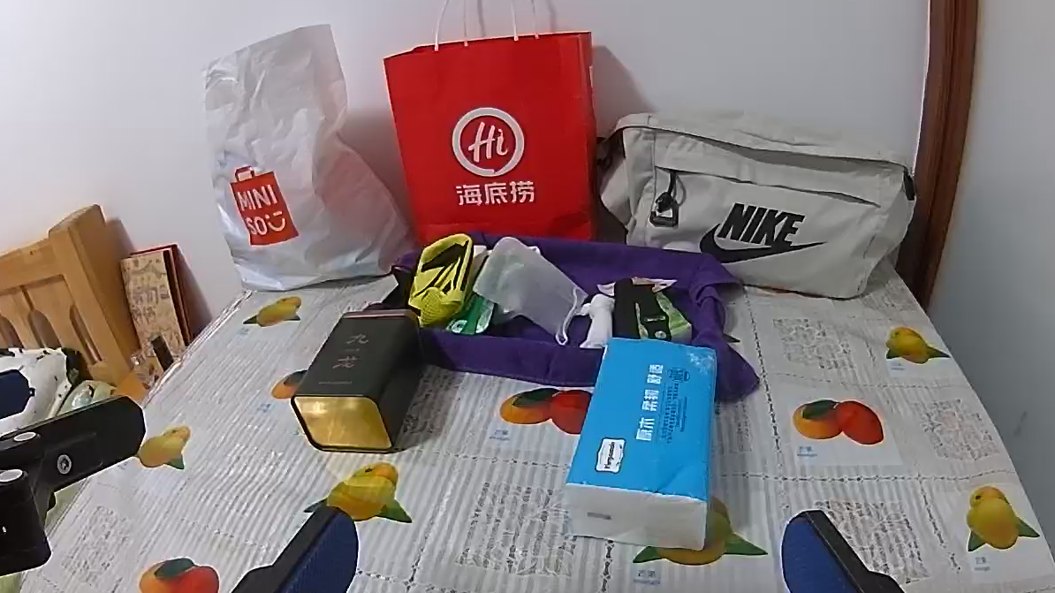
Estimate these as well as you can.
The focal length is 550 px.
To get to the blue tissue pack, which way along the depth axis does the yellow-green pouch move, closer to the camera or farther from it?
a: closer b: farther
a: closer
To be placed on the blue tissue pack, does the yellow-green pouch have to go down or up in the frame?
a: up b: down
b: down
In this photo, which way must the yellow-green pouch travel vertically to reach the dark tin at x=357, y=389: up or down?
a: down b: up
a: down
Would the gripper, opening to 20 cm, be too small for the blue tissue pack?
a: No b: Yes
a: No
